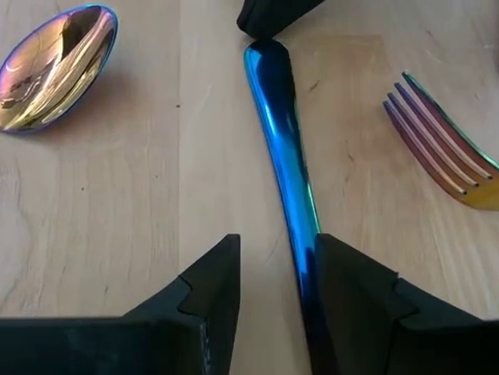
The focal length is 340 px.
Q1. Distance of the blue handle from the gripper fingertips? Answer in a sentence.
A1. The fingertips are 0.028 meters from the blue handle.

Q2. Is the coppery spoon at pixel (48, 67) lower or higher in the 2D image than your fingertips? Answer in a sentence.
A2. The coppery spoon at pixel (48, 67) is higher in the 2D image.

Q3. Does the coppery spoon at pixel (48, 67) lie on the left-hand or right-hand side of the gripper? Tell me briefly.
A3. Left.

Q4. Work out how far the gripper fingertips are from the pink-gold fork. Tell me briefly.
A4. Estimated at 0.068 meters.

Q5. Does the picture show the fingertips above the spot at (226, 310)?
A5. Yes.

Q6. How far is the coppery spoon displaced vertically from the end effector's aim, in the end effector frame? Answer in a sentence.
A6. Move 0.056 meters up.

